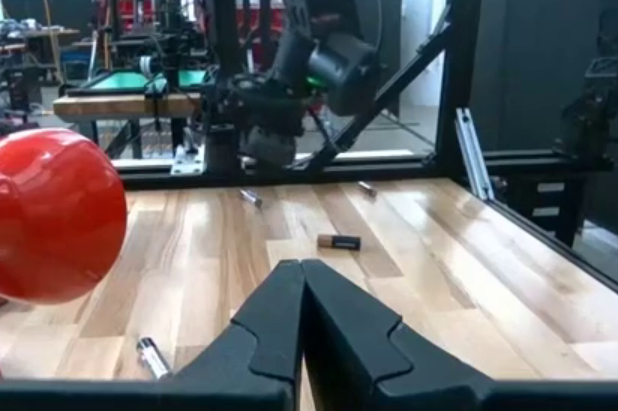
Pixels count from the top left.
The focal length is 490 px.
- On which side, left or right, of the fingers is the red desk lamp?
= left
- Please estimate how far the red desk lamp lies ahead of the gripper tips along its pointing axis. (in cm) Digits only.
= 16.2
